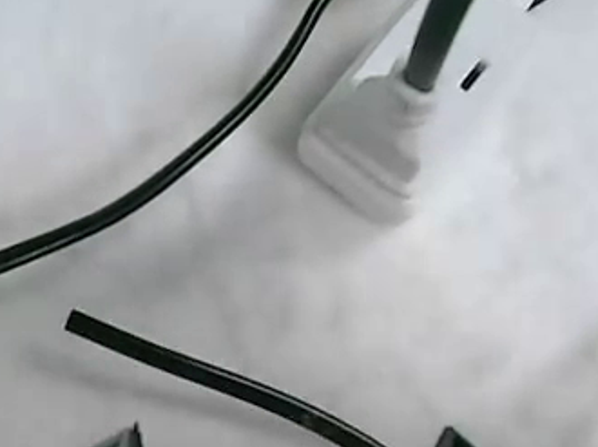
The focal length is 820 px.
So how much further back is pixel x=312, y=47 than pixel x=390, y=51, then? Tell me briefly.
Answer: Relative to the camera, pixel x=312, y=47 is deeper than pixel x=390, y=51 by 2.8 centimetres.
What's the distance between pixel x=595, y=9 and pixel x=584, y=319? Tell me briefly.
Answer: Pixel x=595, y=9 and pixel x=584, y=319 are 7.4 centimetres apart.
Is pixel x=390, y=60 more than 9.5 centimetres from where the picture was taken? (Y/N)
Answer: Y
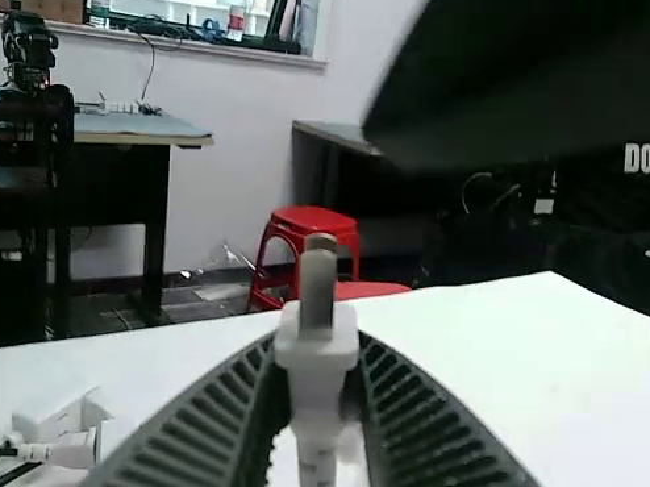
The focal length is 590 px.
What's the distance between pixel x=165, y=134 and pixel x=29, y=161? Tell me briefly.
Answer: Pixel x=165, y=134 and pixel x=29, y=161 are 38.3 centimetres apart.
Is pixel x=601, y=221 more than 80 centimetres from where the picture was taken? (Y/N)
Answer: Y
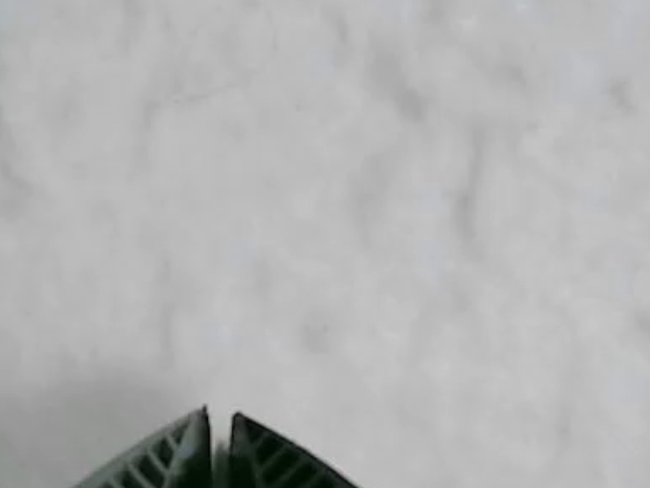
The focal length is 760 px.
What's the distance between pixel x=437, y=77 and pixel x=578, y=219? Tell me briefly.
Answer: Pixel x=437, y=77 and pixel x=578, y=219 are 3.8 centimetres apart.
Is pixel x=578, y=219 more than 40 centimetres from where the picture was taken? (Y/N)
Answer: N
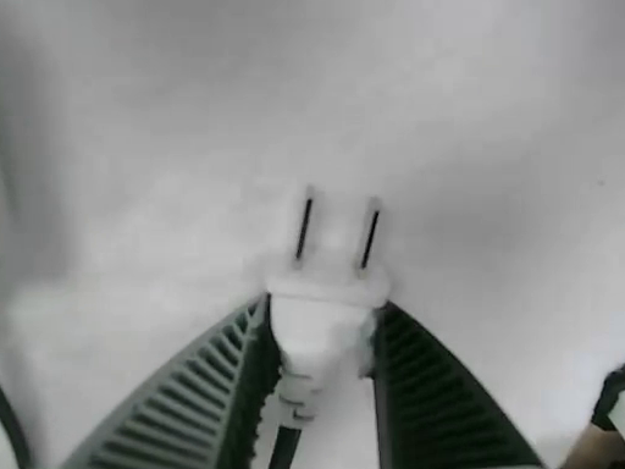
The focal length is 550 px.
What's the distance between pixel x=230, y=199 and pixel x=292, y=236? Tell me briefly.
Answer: Pixel x=230, y=199 and pixel x=292, y=236 are 1.6 centimetres apart.
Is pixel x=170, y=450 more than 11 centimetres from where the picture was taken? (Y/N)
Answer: N
